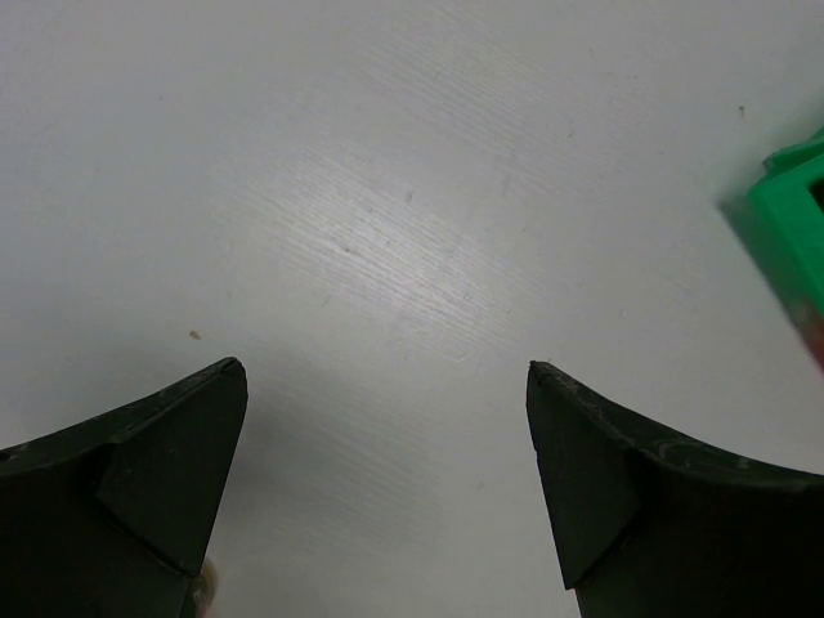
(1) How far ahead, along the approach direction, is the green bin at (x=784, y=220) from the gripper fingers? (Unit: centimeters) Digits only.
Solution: 17.8
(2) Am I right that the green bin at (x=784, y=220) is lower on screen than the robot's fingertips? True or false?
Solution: False.
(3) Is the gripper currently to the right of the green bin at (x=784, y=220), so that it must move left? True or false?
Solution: False.
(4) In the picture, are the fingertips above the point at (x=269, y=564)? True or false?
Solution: True.
